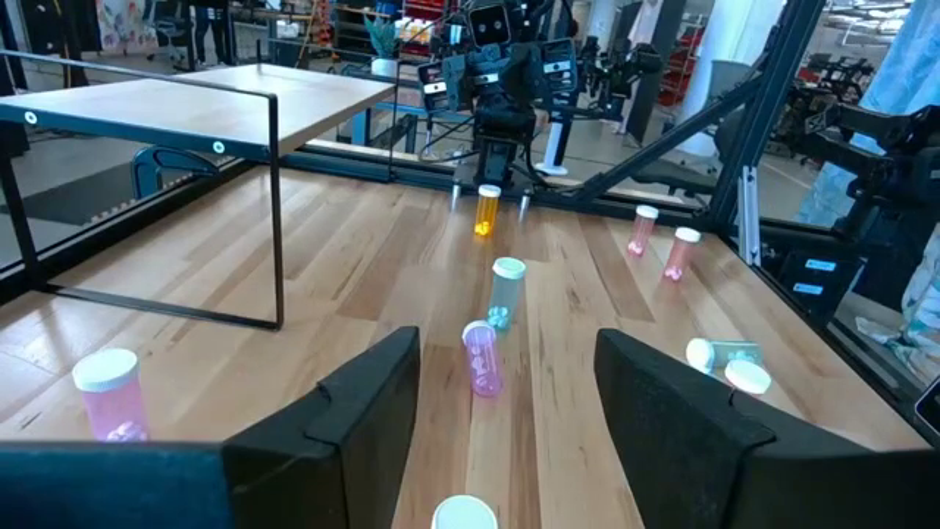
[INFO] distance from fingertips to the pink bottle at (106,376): 225 mm
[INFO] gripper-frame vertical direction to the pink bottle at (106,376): down
